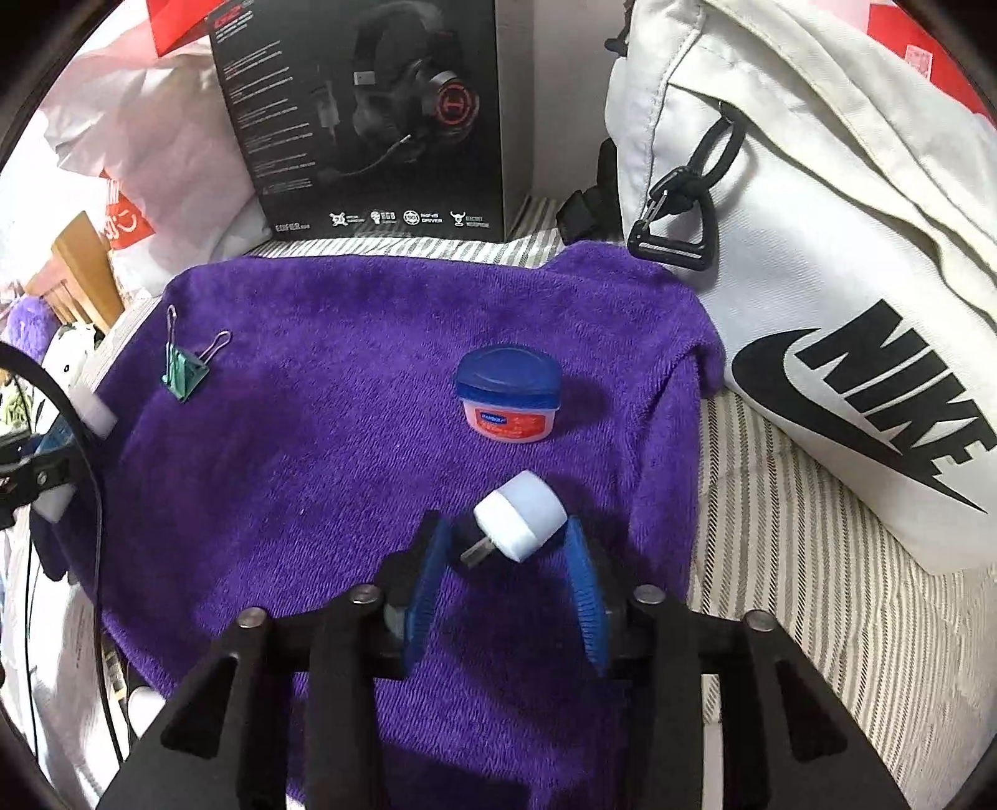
Query: width of the small jar at (506, 386)?
Result: 3.5 centimeters
Query: What's the camera's distance to the small jar at (506, 386)?
Result: Close to 12.5 centimeters.
